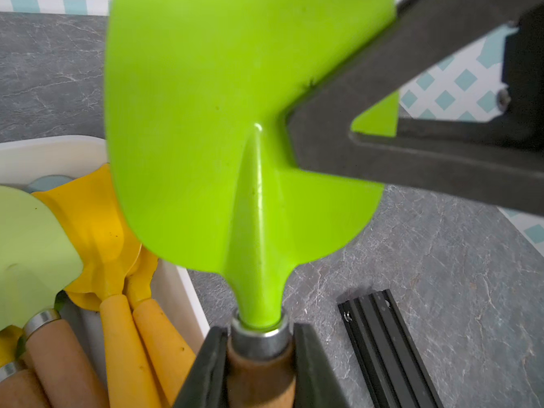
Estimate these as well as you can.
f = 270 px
Which is the more faraway one, pixel (298,380) or pixel (26,385)? Tell me briefly.
My answer is pixel (26,385).
Can you measure pixel (26,385) to pixel (173,391), in metres? Tell me briefly.
It's about 0.082m.
what's the real distance pixel (316,48) to pixel (67,34)
[metres] Tell me briefly.
Roughly 0.436m in a straight line.
Pixel (50,54): less than 0.6m from camera? Yes or no?
Yes
